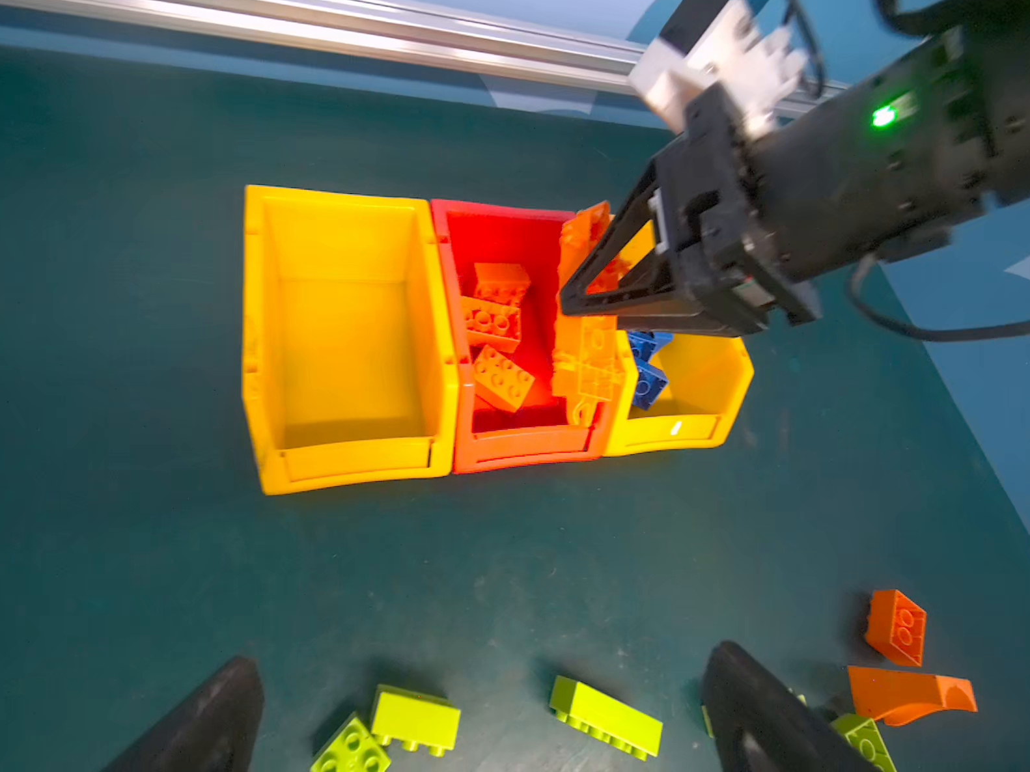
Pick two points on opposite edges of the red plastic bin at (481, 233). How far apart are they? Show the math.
True size ≈ 18.1 cm
Opposite edges: (515, 208), (537, 463)
Apparent size = √((537 − 515)² + (463 − 208)²) = 256 px
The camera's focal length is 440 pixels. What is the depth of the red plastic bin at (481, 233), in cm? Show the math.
Distance = focal length × true size ÷ apparent size = 440 × 18.1 ÷ 256 = 31.1 cm
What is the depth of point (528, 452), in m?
0.319
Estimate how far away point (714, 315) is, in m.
0.190
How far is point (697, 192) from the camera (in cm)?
17.3
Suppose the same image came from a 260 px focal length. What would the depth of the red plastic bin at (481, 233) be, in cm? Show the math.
Distance = focal length × true size ÷ apparent size = 260 × 18.1 ÷ 256 = 18.4 cm
